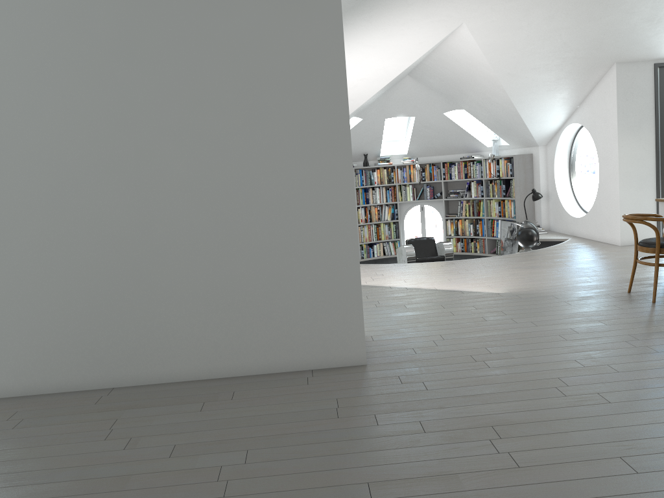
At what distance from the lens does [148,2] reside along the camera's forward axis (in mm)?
3518

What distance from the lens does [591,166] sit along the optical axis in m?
31.7

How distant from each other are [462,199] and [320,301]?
8293 mm

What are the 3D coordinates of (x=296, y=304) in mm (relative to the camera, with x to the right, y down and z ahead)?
(-235, 474, 3752)

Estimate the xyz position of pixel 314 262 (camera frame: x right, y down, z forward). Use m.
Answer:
(-0.11, 0.20, 3.73)

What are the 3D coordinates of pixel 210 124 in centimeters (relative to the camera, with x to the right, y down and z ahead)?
(-76, -68, 361)

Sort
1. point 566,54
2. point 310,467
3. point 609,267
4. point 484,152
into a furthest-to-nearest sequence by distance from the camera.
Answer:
point 484,152
point 566,54
point 609,267
point 310,467

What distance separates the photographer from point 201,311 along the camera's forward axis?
3.72 metres

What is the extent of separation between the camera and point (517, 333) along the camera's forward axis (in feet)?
13.9

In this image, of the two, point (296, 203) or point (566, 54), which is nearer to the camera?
point (296, 203)

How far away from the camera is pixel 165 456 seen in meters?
2.74

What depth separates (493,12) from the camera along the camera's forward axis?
640 cm

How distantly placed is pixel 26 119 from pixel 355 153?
851 cm

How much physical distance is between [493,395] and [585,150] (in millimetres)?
31960

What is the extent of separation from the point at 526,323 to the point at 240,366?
2234mm

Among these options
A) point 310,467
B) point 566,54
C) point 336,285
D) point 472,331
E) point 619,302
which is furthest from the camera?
point 566,54

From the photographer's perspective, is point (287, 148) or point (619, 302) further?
point (619, 302)

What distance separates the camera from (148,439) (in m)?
2.94

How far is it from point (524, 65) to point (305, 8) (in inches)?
189

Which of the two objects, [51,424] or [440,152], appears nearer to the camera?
[51,424]

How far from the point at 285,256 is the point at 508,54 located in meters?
4.92

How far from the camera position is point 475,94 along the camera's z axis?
8.94 m

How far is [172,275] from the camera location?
3.69m
